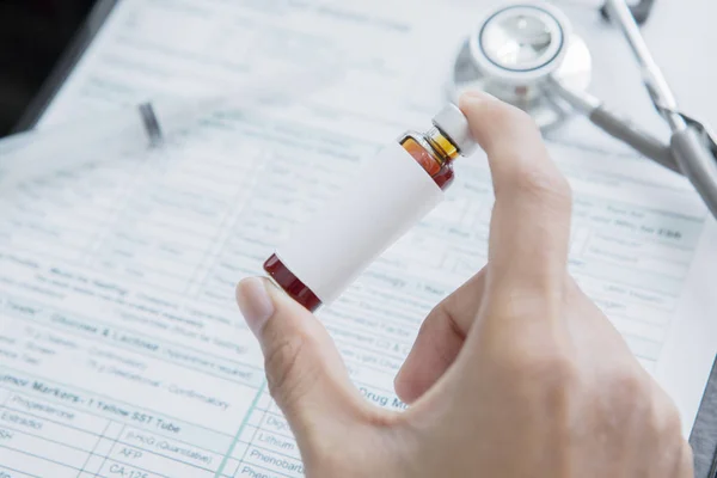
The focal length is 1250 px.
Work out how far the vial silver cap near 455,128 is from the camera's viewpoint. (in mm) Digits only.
309
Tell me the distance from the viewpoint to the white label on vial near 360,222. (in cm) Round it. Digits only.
31
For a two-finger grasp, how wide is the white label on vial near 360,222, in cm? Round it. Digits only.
2
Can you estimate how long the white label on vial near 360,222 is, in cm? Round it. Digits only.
4
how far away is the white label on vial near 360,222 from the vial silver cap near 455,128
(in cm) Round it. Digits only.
3
